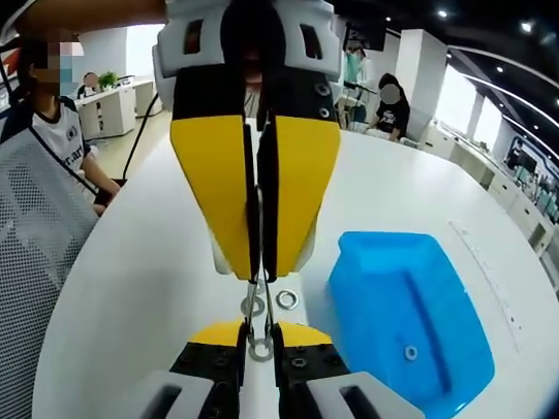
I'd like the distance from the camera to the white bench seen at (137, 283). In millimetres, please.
157
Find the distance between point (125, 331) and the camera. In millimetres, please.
119
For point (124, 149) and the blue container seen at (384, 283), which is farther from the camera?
point (124, 149)
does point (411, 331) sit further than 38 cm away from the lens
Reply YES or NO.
NO
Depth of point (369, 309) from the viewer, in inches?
4.8
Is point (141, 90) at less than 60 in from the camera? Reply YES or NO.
NO
